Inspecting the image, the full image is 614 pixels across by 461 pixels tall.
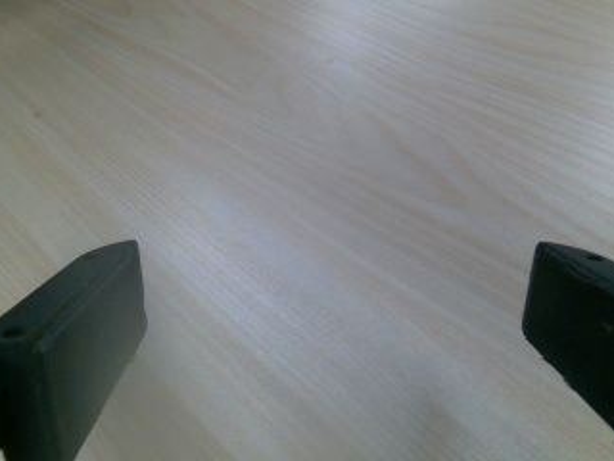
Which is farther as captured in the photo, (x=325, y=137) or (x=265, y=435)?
(x=325, y=137)

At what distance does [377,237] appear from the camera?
0.174m

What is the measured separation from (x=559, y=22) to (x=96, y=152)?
0.265 metres

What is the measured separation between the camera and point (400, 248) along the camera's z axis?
0.559 ft

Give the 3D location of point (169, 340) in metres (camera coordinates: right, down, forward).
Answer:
(-0.051, 0.041, 0.154)

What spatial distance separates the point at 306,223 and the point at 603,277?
4.54 inches

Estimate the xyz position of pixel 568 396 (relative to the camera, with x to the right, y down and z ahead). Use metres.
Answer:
(0.087, 0.055, 0.140)

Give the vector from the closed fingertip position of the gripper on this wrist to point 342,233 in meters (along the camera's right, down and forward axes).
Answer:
(0.009, -0.005, 0.062)

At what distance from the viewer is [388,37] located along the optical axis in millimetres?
242

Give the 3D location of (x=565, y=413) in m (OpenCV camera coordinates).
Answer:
(0.084, 0.060, 0.137)

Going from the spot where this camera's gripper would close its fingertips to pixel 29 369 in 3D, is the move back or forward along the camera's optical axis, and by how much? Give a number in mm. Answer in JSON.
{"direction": "back", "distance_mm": 57}

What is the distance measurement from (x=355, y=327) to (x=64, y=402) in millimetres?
109

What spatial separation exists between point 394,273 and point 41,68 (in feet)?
0.768

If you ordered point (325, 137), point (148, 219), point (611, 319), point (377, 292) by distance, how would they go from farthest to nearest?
point (325, 137) → point (148, 219) → point (377, 292) → point (611, 319)

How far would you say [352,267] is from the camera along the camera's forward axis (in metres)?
0.167

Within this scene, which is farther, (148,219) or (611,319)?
(148,219)

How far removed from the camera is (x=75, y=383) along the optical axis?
6.4 cm

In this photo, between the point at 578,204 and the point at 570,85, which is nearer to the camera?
the point at 578,204

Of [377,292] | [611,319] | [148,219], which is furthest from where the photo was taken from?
[148,219]

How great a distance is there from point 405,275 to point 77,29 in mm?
253

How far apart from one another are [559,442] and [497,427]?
0.73 inches

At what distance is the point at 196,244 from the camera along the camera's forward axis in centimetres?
17.5

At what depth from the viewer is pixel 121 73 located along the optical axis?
0.234m

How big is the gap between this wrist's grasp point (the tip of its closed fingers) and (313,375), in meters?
0.056

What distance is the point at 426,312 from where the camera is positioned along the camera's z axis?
156mm

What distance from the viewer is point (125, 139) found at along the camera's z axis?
0.680 ft

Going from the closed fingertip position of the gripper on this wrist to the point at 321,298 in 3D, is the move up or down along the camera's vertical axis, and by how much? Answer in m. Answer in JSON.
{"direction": "down", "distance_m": 0.020}
